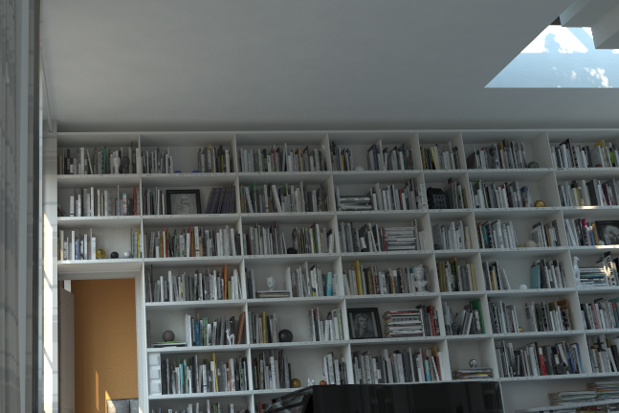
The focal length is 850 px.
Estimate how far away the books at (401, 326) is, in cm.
733.3
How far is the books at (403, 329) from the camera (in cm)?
733.2
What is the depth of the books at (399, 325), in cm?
733.6
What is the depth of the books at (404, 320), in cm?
734.9
